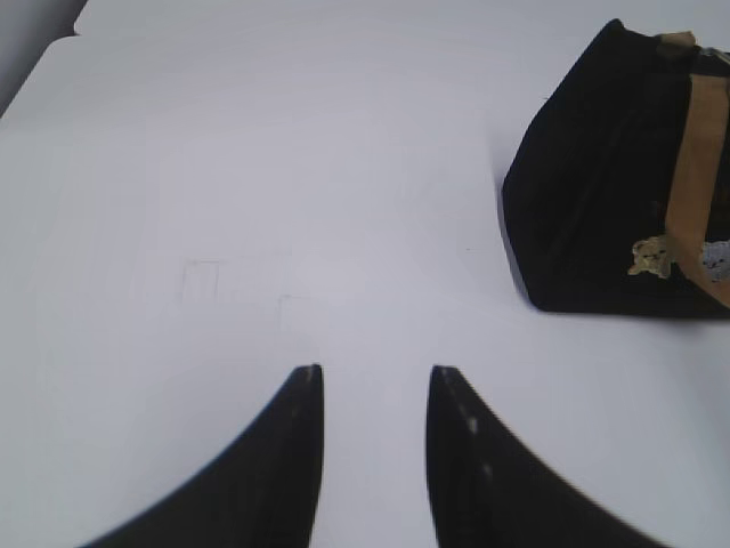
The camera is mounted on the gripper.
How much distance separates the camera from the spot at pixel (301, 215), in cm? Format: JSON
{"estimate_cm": 46.7}
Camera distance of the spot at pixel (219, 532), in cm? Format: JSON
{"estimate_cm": 6.3}
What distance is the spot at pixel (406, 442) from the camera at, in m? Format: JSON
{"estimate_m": 0.338}
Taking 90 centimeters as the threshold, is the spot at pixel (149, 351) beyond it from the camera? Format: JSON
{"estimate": false}
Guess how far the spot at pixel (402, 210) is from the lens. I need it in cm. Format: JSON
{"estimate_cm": 47.7}
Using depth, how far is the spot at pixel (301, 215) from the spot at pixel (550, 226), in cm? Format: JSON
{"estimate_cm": 19.8}
